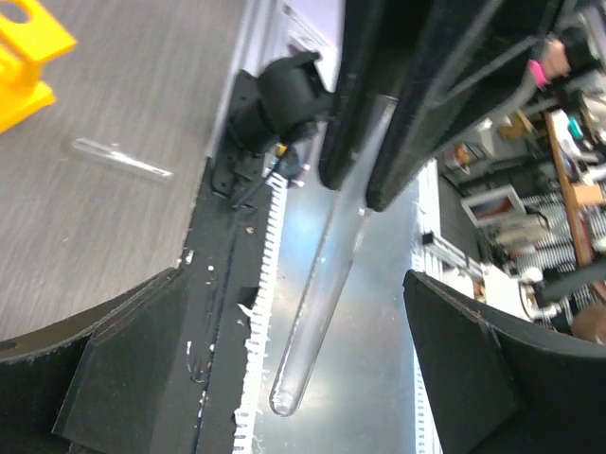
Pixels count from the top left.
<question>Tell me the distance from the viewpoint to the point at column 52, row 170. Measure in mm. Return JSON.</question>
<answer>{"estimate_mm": 331}</answer>
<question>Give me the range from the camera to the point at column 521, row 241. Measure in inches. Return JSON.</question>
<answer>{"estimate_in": 146.6}</answer>
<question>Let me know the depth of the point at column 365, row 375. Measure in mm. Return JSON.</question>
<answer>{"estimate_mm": 563}</answer>
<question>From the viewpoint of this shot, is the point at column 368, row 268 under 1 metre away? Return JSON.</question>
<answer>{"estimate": true}</answer>
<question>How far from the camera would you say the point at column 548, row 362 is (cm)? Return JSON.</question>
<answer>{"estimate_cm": 6.3}</answer>
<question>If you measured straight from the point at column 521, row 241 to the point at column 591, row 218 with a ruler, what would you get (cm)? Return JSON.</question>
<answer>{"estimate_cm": 111.7}</answer>
